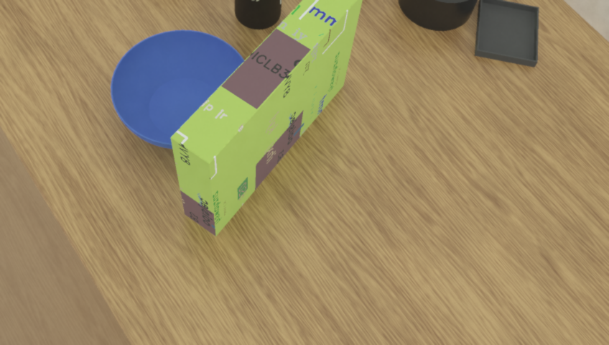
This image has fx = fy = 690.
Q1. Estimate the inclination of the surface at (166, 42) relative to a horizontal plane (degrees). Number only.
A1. 68

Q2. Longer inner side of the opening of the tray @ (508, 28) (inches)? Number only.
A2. 3.1

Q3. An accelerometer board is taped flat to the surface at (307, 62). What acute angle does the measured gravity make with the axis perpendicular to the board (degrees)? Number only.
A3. 90

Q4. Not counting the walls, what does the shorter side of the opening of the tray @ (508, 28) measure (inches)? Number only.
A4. 2.6

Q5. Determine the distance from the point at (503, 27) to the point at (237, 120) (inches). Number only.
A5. 16.1

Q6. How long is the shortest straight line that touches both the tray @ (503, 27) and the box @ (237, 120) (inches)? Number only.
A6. 6.3

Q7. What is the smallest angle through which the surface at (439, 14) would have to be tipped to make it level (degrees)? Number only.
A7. 90

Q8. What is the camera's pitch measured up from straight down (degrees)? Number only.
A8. 28

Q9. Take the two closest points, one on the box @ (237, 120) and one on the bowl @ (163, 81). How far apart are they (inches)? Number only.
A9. 0.3

